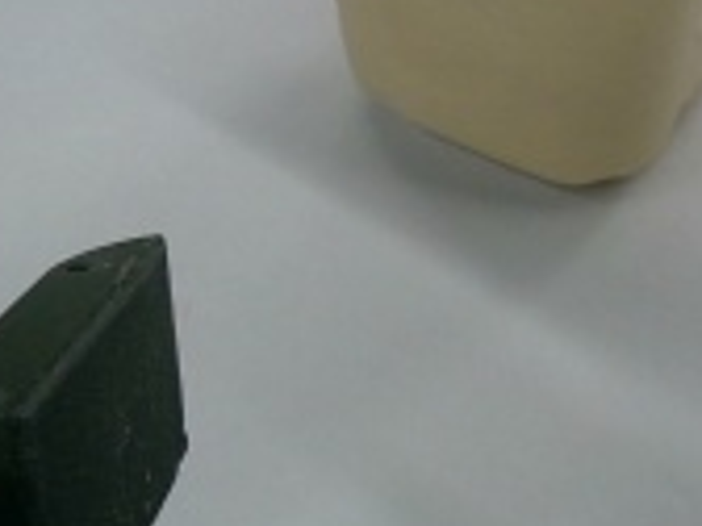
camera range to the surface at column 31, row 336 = 3.3 inches
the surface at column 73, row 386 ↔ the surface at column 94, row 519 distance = 0.5 inches
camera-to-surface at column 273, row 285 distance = 8.3 inches
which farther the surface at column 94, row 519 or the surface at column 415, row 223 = the surface at column 415, row 223
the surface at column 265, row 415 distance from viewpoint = 7.5 inches
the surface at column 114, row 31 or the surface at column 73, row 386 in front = the surface at column 73, row 386
